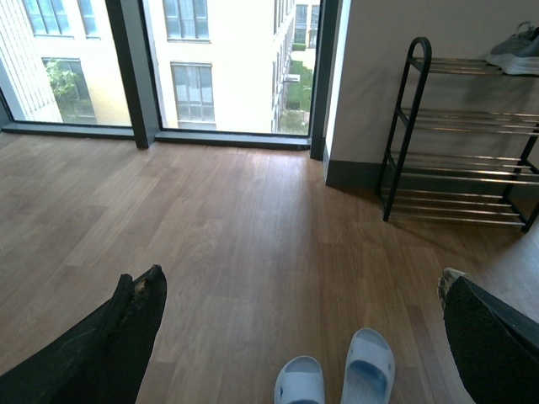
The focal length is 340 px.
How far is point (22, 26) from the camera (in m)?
1.553
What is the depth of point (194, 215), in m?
1.072
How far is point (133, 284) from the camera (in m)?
0.087
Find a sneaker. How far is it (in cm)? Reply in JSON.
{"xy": [515, 55], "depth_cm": 82.9}
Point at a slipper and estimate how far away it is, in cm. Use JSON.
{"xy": [300, 380], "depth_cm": 58.3}
